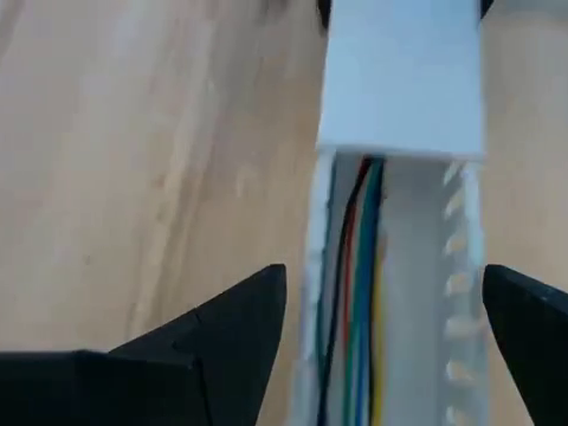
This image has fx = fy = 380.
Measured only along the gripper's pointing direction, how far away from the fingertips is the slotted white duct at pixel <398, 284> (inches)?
1.7
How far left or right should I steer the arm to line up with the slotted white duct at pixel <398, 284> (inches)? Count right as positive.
0.6
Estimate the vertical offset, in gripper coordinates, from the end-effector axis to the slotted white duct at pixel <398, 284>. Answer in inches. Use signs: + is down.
1.0
